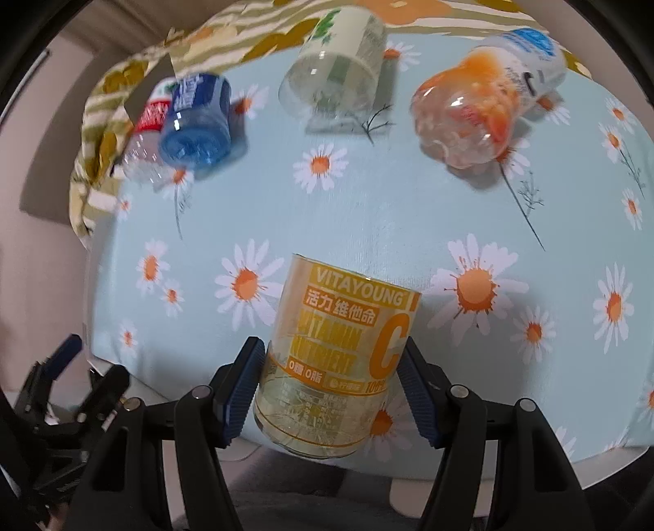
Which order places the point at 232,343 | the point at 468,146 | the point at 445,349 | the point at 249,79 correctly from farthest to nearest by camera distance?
1. the point at 249,79
2. the point at 232,343
3. the point at 445,349
4. the point at 468,146

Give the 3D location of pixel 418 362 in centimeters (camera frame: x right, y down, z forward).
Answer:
(3.6, 3.3, 9.0)

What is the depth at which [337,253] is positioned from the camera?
15.8cm

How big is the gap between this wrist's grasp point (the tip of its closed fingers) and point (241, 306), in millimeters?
82

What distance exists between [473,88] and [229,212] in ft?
0.63

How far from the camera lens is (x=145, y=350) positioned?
0.21 meters

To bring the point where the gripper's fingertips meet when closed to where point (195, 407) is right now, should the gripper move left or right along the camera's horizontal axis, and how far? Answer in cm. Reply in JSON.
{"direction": "left", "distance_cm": 4.2}

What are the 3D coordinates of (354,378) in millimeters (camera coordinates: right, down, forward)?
(9, 34, 81)

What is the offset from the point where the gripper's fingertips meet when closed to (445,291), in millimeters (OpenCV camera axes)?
(69, -29, 7)

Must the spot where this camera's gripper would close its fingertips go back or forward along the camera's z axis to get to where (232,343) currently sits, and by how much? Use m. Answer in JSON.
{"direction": "forward", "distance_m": 0.047}

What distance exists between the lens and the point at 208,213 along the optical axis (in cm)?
19.6

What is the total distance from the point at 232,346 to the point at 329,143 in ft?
0.55

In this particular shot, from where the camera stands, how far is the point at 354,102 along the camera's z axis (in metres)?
0.14

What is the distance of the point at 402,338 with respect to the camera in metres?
0.09

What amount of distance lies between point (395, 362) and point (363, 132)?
0.15m

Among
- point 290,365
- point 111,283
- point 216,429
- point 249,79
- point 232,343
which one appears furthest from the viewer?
point 111,283

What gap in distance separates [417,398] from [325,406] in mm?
34

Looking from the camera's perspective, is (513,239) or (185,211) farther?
(185,211)

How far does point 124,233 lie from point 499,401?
419 mm

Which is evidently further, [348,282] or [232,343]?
[232,343]

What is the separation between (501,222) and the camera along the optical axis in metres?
0.13

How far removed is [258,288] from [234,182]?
0.307 feet

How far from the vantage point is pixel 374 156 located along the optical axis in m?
0.16

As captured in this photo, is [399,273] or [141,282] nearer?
[399,273]

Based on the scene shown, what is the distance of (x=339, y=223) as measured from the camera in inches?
6.29

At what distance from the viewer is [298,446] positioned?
0.270ft

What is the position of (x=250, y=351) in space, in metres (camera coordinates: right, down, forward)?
(-0.031, 0.029, 0.095)
